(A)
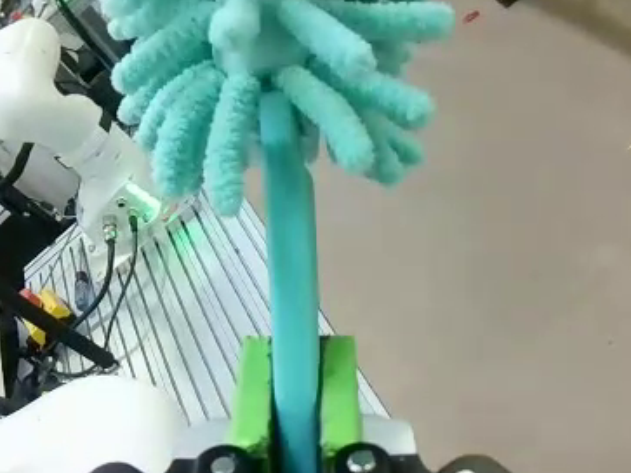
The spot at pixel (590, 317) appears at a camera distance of fifty centimetres.
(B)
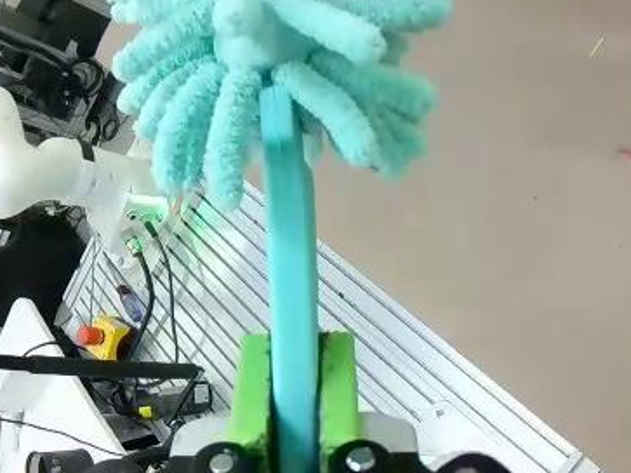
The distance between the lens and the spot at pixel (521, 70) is sixty-five centimetres.
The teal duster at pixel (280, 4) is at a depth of eleven centimetres.
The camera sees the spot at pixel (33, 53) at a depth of two hundred thirty-one centimetres.
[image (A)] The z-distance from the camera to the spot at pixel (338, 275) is sixty-six centimetres.
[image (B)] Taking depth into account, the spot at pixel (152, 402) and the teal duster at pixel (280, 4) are one hundred seven centimetres apart.
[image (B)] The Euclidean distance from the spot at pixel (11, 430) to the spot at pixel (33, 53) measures one hundred sixty-seven centimetres.
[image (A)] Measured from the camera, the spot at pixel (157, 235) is one hundred nine centimetres away.
